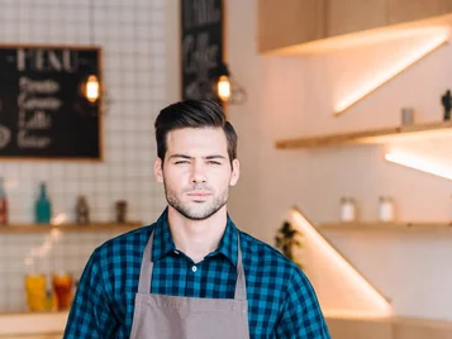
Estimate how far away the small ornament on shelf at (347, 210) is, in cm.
573.8
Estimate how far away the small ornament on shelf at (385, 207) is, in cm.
550.4
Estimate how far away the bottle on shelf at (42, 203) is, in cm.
733.2
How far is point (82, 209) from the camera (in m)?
7.387
